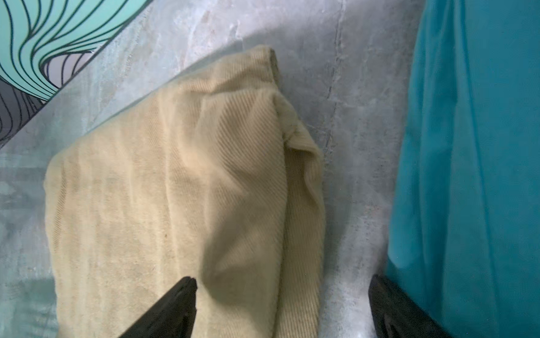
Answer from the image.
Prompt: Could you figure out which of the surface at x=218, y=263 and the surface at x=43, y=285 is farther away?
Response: surface at x=43, y=285

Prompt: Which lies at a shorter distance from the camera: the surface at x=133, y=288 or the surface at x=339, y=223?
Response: surface at x=339, y=223

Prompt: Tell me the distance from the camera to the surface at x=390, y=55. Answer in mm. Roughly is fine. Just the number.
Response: 99

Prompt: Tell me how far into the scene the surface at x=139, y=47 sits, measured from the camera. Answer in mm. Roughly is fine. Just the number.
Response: 201

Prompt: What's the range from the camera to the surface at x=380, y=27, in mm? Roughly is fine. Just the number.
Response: 102

